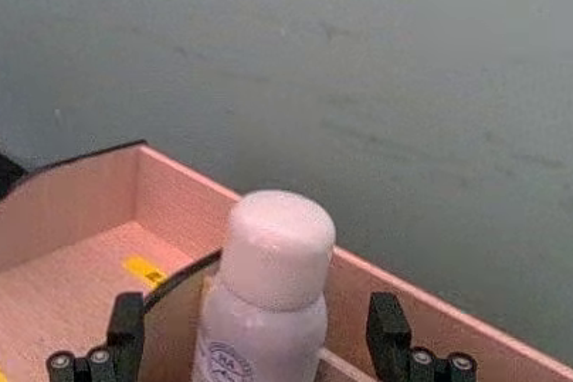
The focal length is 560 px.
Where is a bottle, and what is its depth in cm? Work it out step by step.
Location: (264, 320)
Opposite edges: (204, 306), (326, 322)
Span in the image = √((326 − 204)² + (322 − 306)²) = 123 px
Physical span ≈ 4.2 cm
Distance = focal length × physical span / span in the image = 560 × 4.2 / 123 = 19.1 cm
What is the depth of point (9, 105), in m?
0.602
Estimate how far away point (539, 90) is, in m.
0.279
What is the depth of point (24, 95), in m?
0.577
